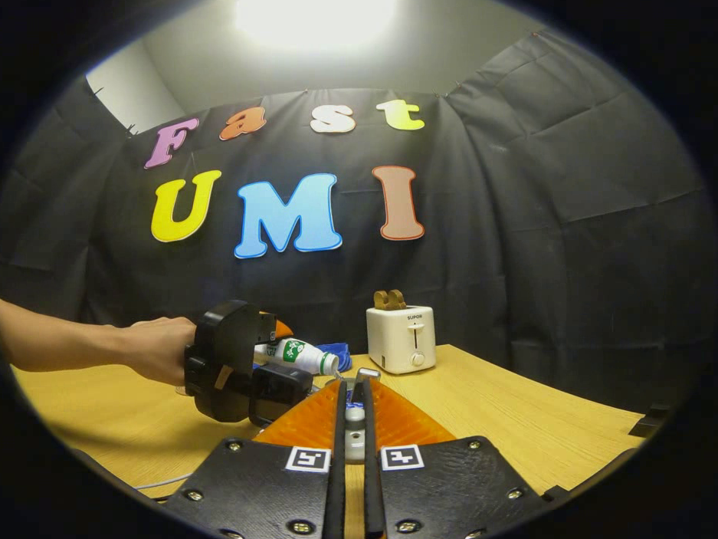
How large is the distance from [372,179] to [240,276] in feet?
1.93

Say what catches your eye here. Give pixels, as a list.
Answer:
- lid [368, 373]

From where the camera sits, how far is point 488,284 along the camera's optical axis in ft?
2.26

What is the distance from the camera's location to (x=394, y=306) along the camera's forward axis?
0.59 meters

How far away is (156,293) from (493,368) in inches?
41.76

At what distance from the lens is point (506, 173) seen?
2.171ft

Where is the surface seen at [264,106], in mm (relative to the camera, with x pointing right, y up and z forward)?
(-478, 986, 934)

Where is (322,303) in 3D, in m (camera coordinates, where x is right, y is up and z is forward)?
(-0.110, -0.118, 0.736)

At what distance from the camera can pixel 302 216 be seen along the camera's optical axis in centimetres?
76.0

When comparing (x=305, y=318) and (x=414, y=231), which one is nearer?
(x=305, y=318)

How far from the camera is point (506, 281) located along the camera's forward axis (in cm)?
64.5

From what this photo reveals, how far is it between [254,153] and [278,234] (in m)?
0.45

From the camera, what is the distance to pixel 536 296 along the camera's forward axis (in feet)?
1.79

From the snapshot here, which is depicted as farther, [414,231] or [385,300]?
[414,231]

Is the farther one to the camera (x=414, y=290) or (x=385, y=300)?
(x=414, y=290)

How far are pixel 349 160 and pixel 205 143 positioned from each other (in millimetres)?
704

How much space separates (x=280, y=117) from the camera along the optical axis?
35.52 inches

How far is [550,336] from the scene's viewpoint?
478 mm
